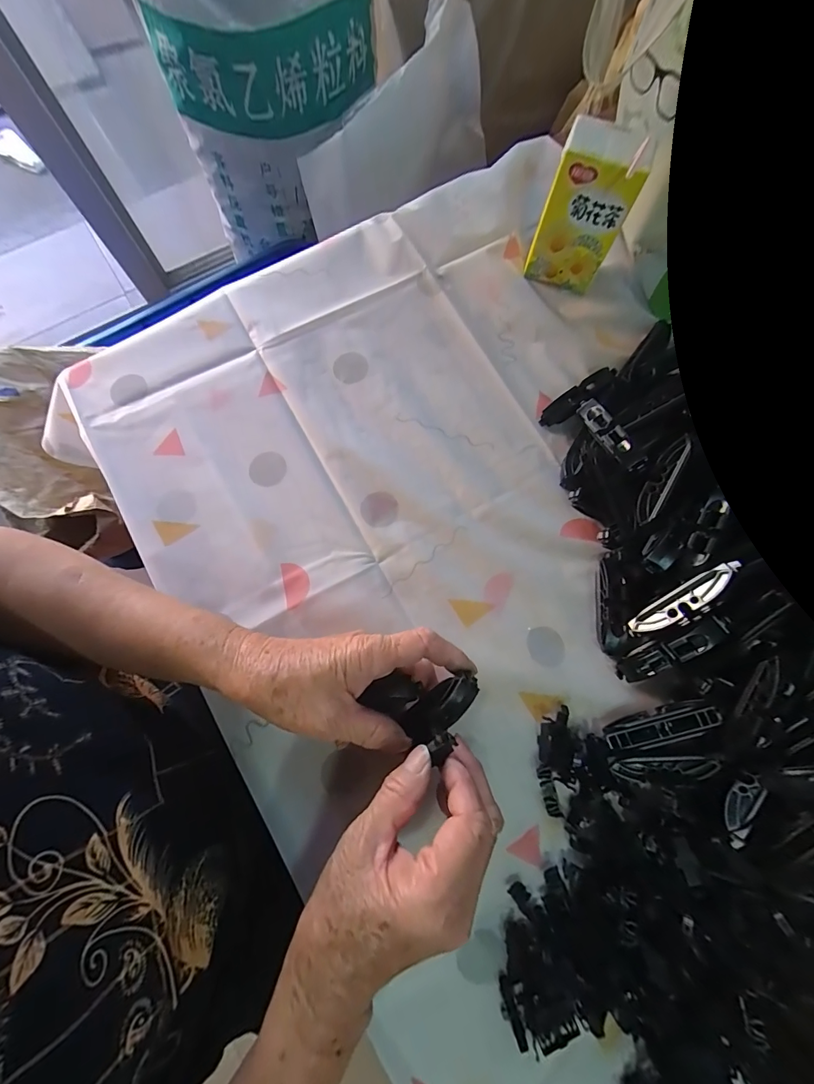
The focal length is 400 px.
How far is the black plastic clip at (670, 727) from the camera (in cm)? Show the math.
Endpoints: (606, 741), (720, 713)
True span: about 8.5 cm
Apparent span = sqrt((720 - 606)^2 + (741 - 713)^2) = 117 px
Depth = focal length * true span / apparent span = 400 * 8.5 / 117 = 29.1 cm
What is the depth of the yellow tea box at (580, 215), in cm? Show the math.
Endpoints: (617, 125), (563, 290)
True span: about 15.0 cm
Apparent span = sqrt((617 - 563)^2 + (290 - 125)^2) = 174 px
Depth = focal length * true span / apparent span = 400 * 15.0 / 174 = 34.5 cm
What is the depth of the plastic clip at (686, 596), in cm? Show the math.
Endpoints: (630, 633), (741, 566)
True span: about 9.0 cm
Apparent span = sqrt((741 - 630)^2 + (633 - 566)^2) = 130 px
Depth = focal length * true span / apparent span = 400 * 9.0 / 130 = 27.7 cm
